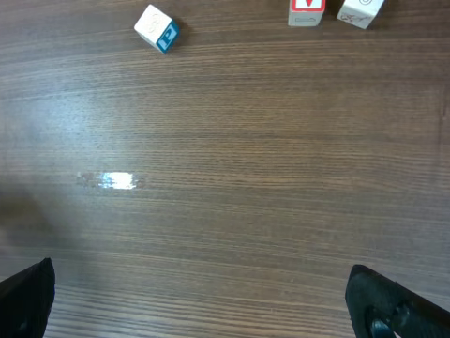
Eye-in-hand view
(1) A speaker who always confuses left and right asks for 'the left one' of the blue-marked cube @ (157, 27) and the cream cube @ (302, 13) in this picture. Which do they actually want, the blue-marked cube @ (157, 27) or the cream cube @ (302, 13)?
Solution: The cream cube
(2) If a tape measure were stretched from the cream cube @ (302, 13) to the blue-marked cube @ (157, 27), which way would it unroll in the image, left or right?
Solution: Left
